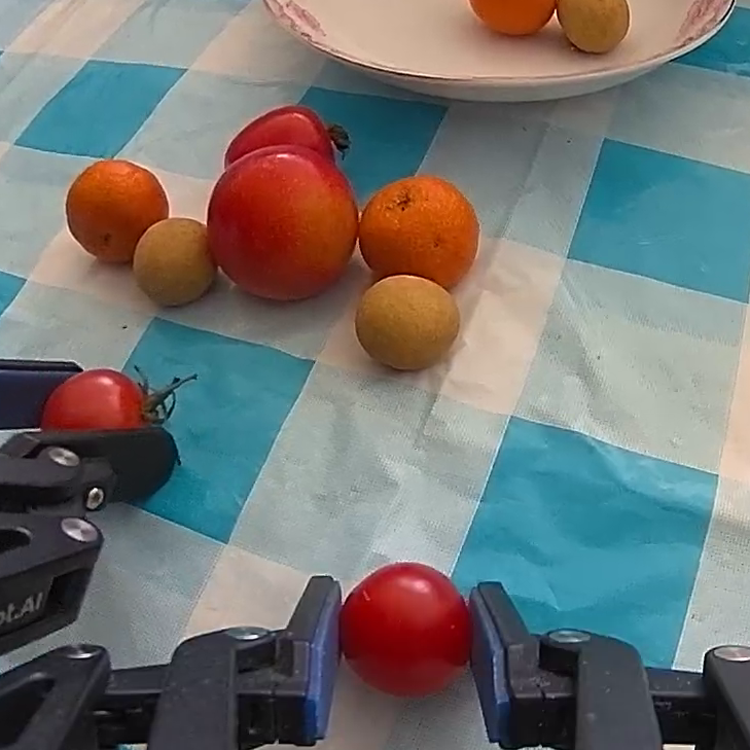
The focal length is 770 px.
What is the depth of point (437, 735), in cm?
15.7
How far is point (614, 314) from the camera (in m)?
0.206
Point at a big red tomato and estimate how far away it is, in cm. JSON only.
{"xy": [407, 632], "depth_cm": 13.1}
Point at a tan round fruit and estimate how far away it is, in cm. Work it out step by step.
Location: (407, 321)
Opposite edges: (361, 299), (452, 345)
Span in the image = √((452 − 361)² + (345 − 299)²) = 102 px
Physical span ≈ 2.6 cm
Distance from the camera = focal length × physical span ÷ span in the image = 770 × 2.6 ÷ 102 = 19.6 cm
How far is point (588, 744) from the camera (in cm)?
7.1
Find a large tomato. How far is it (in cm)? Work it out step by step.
Location: (282, 218)
Opposite edges: (273, 149), (292, 300)
Span in the image = √((292 − 273)² + (300 − 149)²) = 152 px
Physical span ≈ 4.2 cm
Distance from the camera = focal length × physical span ÷ span in the image = 770 × 4.2 ÷ 152 = 21.3 cm
